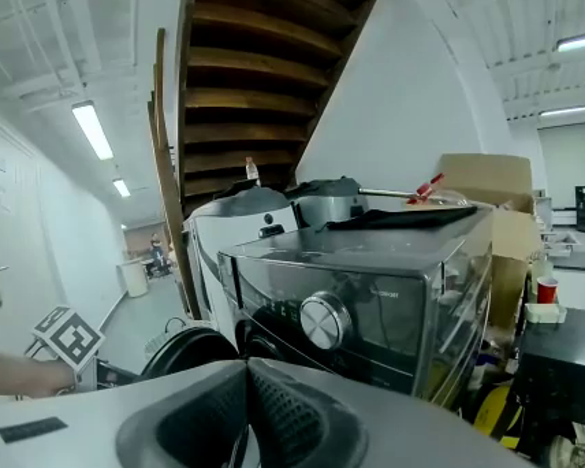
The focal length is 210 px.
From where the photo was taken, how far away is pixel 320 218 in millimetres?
1413

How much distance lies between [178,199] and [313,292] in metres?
1.827

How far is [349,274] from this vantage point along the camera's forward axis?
20.4 centimetres

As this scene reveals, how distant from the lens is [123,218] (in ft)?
11.222

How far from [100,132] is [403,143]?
280.1 cm

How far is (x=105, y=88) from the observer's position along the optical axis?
1.279 metres

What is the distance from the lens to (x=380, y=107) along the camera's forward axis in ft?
4.662

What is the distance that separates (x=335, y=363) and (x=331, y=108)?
6.440 ft

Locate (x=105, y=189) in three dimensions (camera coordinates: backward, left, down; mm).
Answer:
(-3032, 3591, -995)

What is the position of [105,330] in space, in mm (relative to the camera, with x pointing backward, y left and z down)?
(-1844, 2426, 1254)

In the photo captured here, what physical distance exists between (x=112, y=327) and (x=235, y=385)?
126.79 inches

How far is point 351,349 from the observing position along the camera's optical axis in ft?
0.669

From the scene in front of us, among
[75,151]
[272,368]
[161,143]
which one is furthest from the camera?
[75,151]

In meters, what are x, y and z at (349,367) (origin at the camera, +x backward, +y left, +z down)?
(-0.207, -0.070, 0.147)

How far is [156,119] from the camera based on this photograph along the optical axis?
1.475 m

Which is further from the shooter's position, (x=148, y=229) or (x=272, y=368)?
(x=148, y=229)

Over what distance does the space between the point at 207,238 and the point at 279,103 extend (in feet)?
4.235

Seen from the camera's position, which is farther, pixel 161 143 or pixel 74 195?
pixel 74 195

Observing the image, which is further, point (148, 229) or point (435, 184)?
point (148, 229)

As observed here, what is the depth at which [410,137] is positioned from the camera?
135.0 cm

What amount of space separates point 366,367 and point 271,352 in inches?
9.59

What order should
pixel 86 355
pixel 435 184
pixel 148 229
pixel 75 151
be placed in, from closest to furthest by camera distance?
1. pixel 86 355
2. pixel 435 184
3. pixel 75 151
4. pixel 148 229

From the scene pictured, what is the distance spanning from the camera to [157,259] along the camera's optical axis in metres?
3.748
